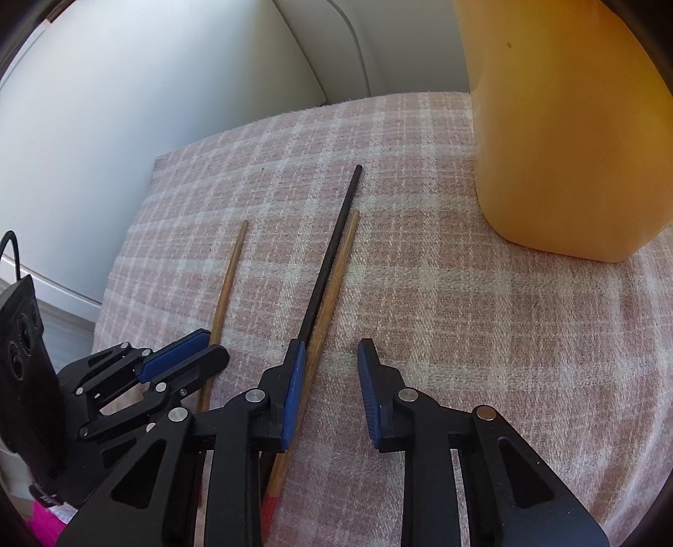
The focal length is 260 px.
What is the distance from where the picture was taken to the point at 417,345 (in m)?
0.114

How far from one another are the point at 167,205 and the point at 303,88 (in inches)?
13.97

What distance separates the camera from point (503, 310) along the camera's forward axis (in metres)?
0.104

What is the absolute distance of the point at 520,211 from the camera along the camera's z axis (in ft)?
0.288

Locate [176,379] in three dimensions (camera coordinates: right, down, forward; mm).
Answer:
(-88, 56, 119)

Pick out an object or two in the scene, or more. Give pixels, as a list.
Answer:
- yellow container [567, 147]

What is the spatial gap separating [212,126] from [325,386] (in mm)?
427

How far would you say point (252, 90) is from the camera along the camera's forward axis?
347mm

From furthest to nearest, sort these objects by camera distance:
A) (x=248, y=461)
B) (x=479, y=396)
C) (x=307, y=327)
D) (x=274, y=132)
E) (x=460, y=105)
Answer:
1. (x=274, y=132)
2. (x=460, y=105)
3. (x=307, y=327)
4. (x=479, y=396)
5. (x=248, y=461)

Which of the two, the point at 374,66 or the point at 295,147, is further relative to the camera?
the point at 374,66

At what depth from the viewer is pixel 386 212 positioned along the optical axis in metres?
0.146

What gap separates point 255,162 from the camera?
0.702ft

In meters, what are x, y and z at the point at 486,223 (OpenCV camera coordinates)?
(0.085, -0.031, 0.122)

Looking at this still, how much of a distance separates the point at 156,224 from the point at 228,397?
0.226 m

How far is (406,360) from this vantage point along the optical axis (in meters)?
0.113

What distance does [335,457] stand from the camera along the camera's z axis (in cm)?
10.5

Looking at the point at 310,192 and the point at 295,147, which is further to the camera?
the point at 295,147

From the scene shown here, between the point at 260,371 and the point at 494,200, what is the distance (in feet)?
0.495
